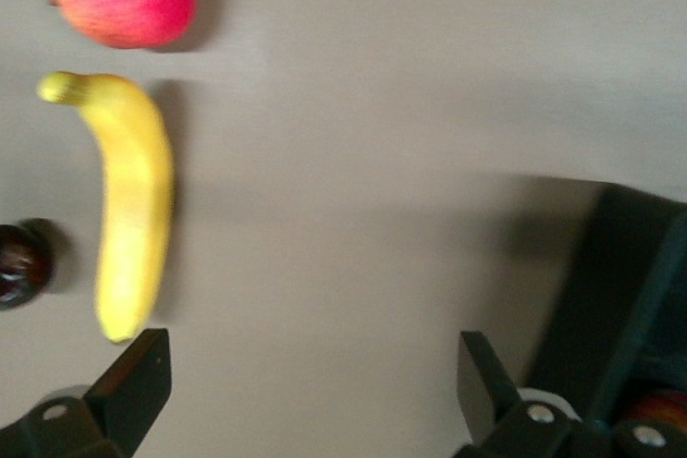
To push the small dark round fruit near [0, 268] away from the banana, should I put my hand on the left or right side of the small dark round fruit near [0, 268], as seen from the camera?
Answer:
right
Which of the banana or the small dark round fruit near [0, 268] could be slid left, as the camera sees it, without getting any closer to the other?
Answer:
the small dark round fruit
